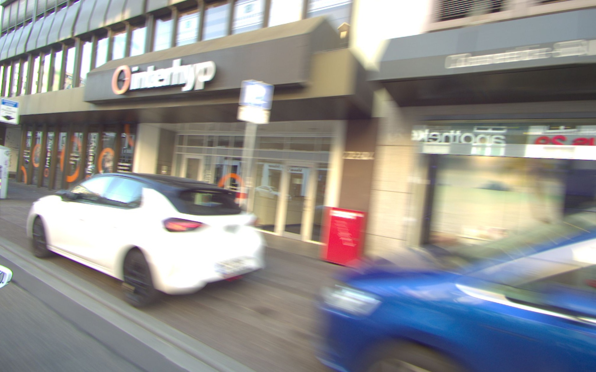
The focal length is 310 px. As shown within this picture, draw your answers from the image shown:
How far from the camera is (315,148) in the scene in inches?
404

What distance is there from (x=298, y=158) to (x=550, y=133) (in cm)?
576

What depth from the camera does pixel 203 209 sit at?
3652mm

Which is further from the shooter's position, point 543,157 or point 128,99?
point 128,99

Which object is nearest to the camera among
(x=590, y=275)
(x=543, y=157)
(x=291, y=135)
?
(x=590, y=275)

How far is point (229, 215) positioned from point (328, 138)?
518 centimetres

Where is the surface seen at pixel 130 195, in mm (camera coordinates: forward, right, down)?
(3961, -2183, 16)

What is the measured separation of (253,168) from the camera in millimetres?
9825

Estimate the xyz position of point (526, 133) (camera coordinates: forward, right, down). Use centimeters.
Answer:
(520, 385, -99)

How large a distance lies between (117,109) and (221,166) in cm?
589

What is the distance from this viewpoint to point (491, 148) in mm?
5158

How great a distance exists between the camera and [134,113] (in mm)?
8537

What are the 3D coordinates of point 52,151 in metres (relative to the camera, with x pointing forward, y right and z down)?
(17.02, -13.73, -2.28)

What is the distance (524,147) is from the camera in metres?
4.90

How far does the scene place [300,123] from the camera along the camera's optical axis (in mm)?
7297

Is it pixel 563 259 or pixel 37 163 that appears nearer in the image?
pixel 563 259

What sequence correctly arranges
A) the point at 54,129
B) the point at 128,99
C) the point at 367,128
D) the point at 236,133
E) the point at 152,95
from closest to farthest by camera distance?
the point at 367,128 < the point at 152,95 < the point at 128,99 < the point at 236,133 < the point at 54,129

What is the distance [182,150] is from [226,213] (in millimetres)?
8731

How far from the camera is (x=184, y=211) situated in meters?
3.55

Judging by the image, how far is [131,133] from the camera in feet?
39.7

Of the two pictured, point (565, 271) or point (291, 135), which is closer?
point (565, 271)

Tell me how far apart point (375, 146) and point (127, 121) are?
8486mm

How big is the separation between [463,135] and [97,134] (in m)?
13.8
